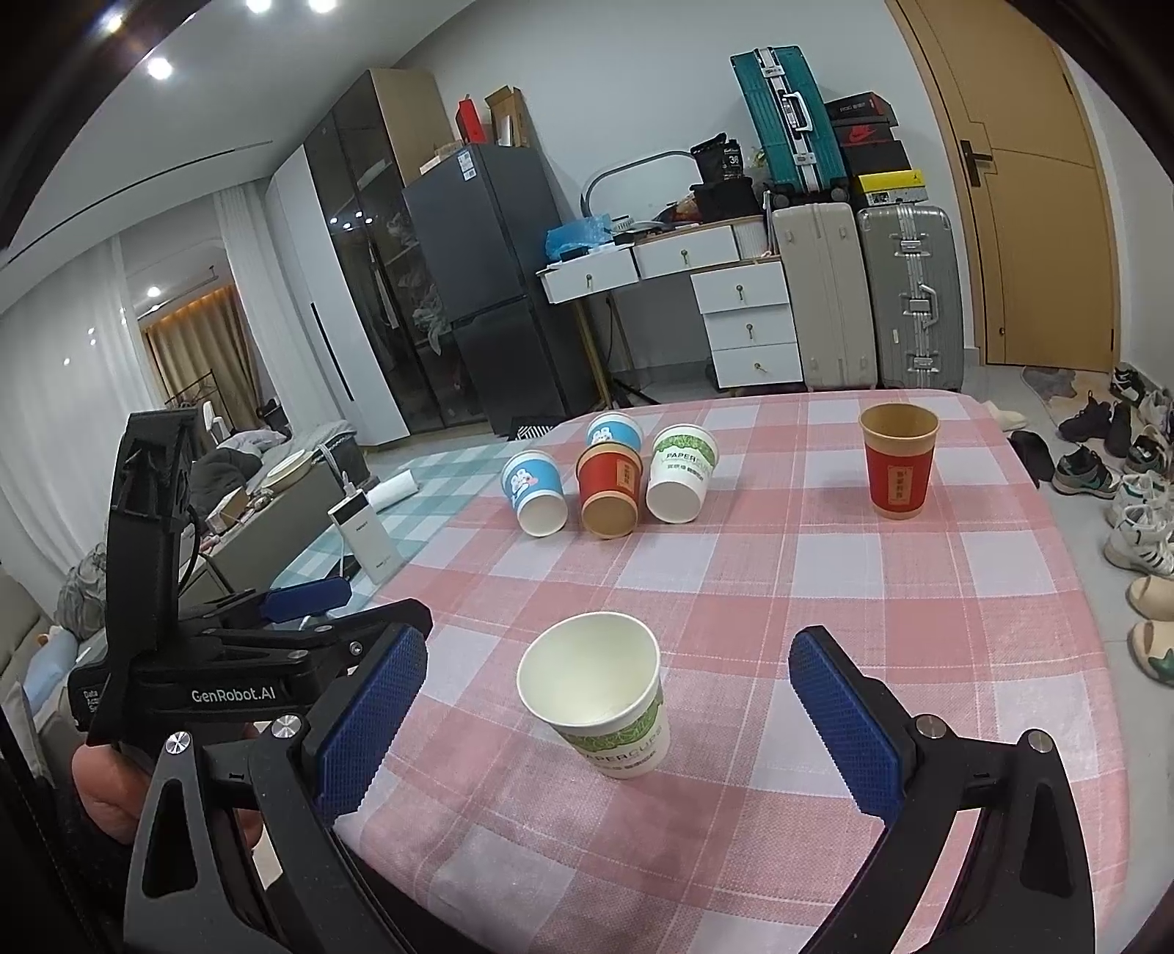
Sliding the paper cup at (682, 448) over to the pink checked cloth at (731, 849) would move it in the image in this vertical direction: down.
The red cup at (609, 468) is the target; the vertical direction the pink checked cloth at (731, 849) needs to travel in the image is up.
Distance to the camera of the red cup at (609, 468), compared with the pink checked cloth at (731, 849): farther.
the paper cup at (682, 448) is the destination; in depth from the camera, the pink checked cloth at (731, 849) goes farther
